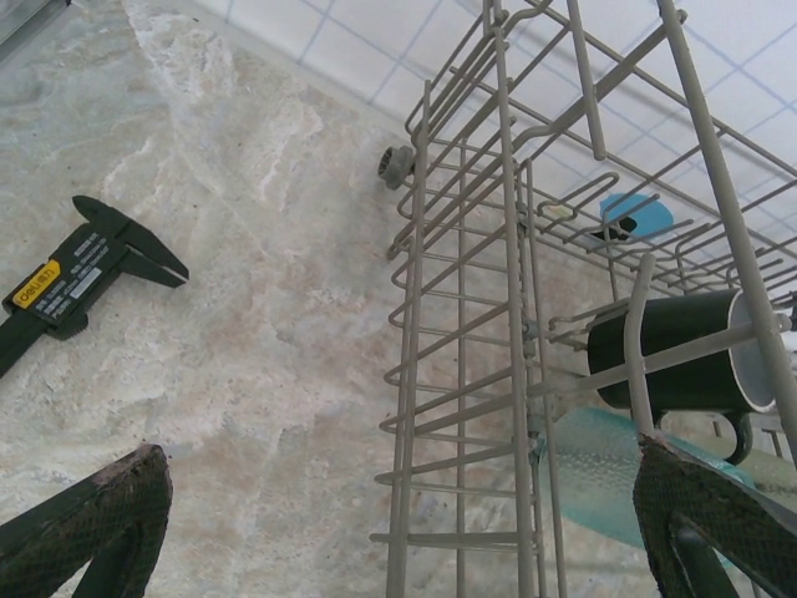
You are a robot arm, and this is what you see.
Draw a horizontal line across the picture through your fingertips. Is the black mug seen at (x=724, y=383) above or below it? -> Above.
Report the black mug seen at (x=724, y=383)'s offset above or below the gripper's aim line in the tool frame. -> Down 102mm.
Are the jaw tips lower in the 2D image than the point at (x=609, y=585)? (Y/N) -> N.
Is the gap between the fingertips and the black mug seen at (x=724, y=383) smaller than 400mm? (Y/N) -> Y.
